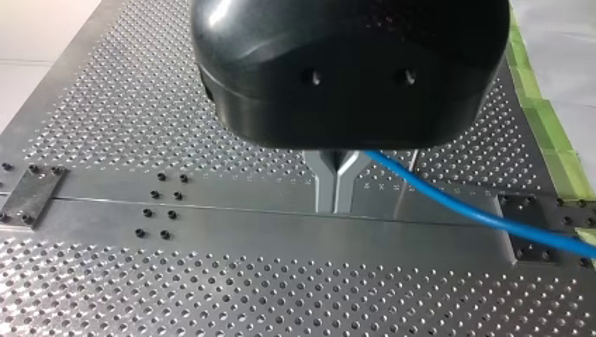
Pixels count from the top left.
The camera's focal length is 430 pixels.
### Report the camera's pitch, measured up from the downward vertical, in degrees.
42 deg

